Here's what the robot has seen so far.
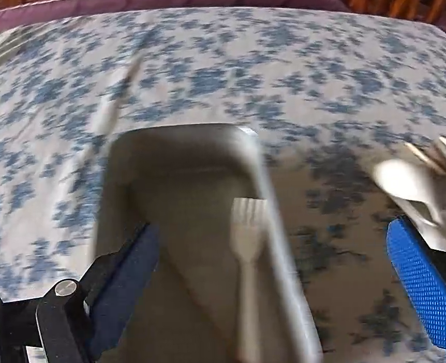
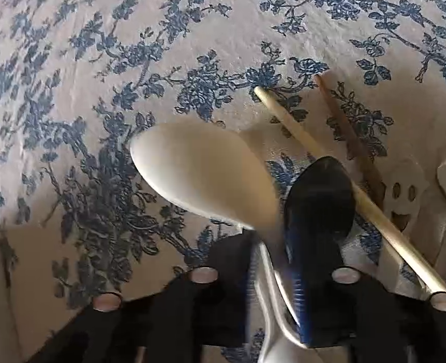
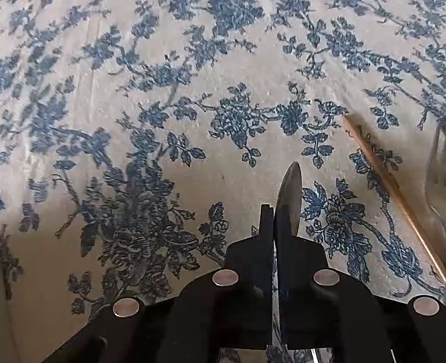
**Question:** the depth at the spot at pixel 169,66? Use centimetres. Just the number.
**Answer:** 21.6

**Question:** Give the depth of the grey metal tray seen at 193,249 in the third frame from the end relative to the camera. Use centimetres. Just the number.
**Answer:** 24.8

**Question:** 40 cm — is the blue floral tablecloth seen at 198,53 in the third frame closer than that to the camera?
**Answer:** Yes

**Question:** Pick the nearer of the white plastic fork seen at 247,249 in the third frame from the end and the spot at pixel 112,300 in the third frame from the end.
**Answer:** spot at pixel 112,300 in the third frame from the end

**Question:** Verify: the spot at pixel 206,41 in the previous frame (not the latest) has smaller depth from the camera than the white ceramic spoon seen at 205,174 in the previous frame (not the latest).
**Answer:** No

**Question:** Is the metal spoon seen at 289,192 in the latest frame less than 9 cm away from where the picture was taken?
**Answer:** No

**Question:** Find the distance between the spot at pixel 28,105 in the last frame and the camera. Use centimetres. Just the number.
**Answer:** 21.0

